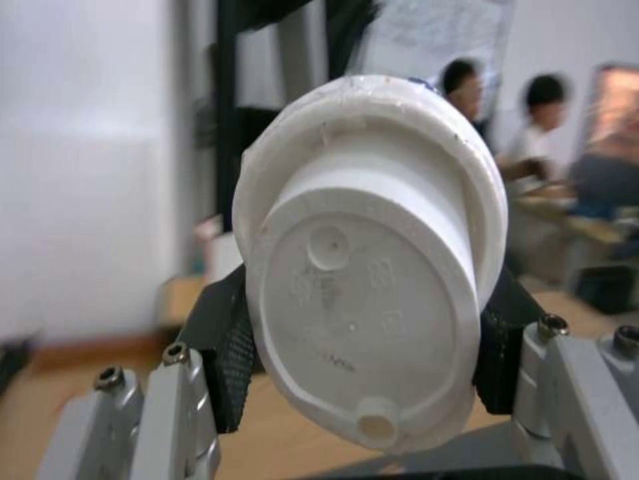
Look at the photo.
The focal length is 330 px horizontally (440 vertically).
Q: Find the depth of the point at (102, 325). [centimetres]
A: Somewhere near 47.7 centimetres.
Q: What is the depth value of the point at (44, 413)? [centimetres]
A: It's roughly 38.0 centimetres from the lens.
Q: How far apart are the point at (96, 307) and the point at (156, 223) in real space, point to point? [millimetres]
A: Somewhere around 122 millimetres.
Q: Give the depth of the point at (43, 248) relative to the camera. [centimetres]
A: It's roughly 42.4 centimetres from the lens.
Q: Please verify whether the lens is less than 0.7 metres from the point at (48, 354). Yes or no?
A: yes
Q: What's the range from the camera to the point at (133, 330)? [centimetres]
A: 49.5 centimetres from the camera.
